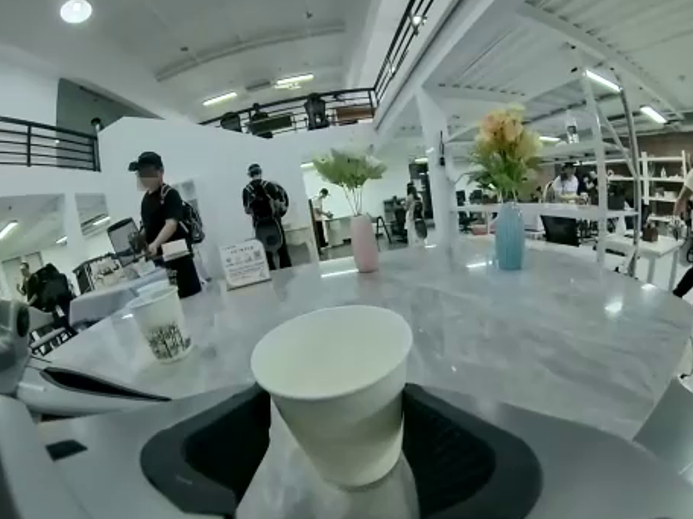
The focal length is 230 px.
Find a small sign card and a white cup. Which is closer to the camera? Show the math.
Small sign card: at (243, 261), depth ≈ 58.5 cm
White cup: at (341, 393), depth ≈ 6.4 cm
Compare the depths: 6.4 < 58.5
Closer to the camera: white cup
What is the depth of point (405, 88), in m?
2.776
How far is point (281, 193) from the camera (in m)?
3.263
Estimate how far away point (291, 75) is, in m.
4.909
